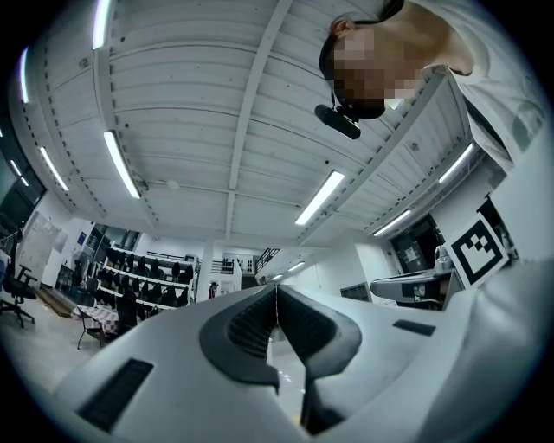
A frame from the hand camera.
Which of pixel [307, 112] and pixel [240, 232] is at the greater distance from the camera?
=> Pixel [240, 232].
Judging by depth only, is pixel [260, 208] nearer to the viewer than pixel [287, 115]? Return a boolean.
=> False
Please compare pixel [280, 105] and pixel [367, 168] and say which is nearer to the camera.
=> Pixel [280, 105].
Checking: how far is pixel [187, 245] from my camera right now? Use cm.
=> Approximately 643cm.
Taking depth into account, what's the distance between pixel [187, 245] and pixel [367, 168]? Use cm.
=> Approximately 824cm.
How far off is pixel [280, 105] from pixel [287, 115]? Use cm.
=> Approximately 15cm.
